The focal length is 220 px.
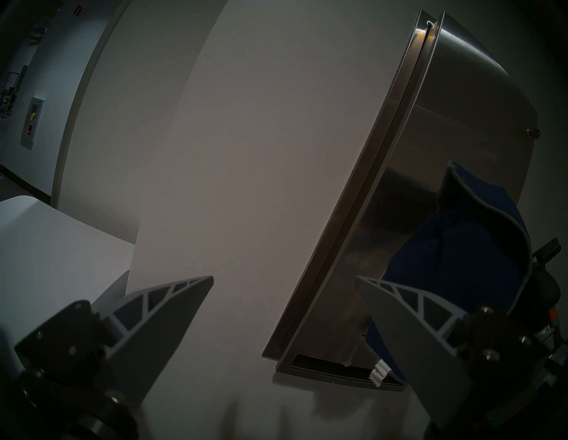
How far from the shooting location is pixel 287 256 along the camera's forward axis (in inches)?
14.15

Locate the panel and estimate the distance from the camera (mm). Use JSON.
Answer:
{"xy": [461, 107], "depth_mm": 272}

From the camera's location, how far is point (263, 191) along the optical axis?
0.332 metres

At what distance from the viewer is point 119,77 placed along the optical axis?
1.624 ft

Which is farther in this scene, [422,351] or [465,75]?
[465,75]

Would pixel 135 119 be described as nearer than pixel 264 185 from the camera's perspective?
No

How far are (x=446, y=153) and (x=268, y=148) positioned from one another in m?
0.263

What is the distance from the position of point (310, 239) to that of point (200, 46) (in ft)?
1.892

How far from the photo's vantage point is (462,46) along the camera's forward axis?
0.248m

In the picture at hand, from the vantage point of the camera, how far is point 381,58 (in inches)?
11.71

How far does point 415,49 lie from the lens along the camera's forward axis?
0.292 metres

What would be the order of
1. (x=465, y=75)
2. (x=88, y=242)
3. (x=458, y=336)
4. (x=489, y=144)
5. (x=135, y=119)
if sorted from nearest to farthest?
(x=458, y=336) → (x=465, y=75) → (x=489, y=144) → (x=88, y=242) → (x=135, y=119)

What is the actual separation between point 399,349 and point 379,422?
66.3 centimetres

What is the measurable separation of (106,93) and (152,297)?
73.2cm

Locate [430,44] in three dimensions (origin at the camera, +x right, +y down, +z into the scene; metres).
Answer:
(0.221, -0.266, 0.258)

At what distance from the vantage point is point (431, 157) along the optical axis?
28.6 centimetres

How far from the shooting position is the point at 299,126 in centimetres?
31.3

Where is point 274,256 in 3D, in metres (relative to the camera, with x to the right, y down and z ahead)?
(-0.014, 0.060, 0.358)
